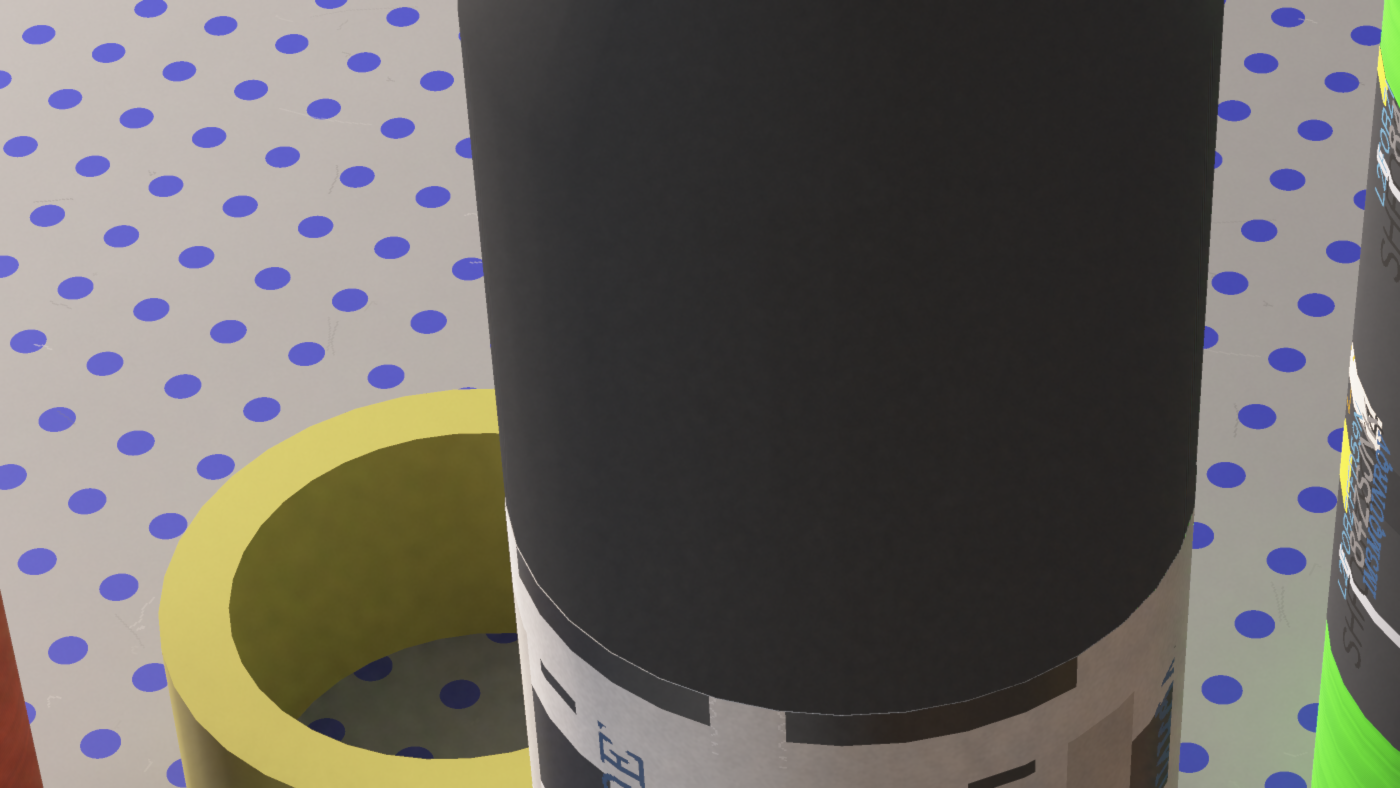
Input: Distance of point (x=674, y=53) from camera < 11 inches?
Output: no
Input: Does point (x=1051, y=548) appear closer to the camera than point (x=152, y=308) in this picture?
Output: yes
Input: Would you say point (x=893, y=651) or point (x=272, y=558) is farther from the camera?
Output: point (x=272, y=558)
Input: Who's farther from the camera here, point (x=854, y=495) or point (x=1228, y=242)?
Output: point (x=1228, y=242)
Input: What distance is there between point (x=674, y=53) and point (x=893, y=651)? Answer in inches. Digits only.
Output: 3.3
